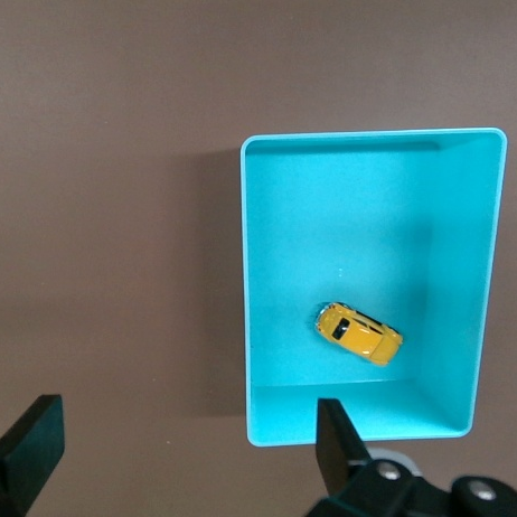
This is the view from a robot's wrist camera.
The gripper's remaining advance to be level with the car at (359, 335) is 324 mm.
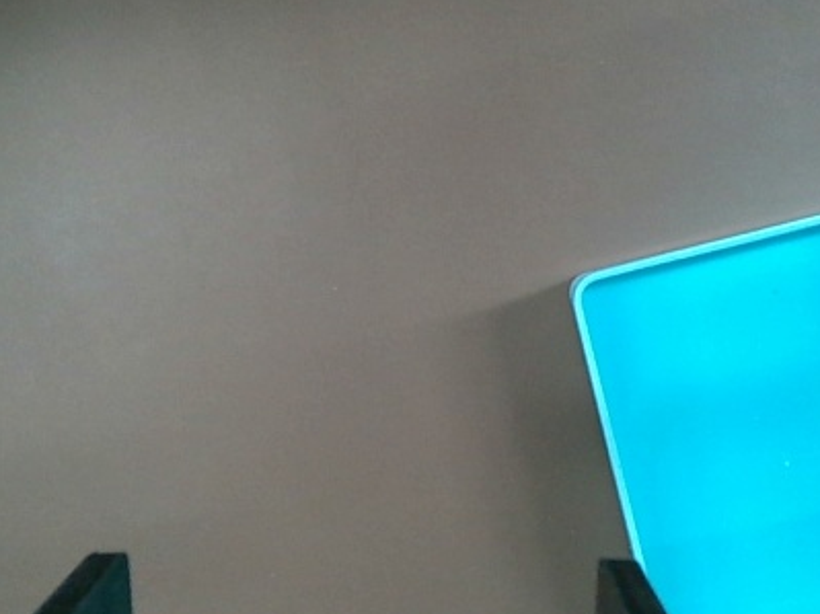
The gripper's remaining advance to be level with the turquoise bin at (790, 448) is 348 mm.
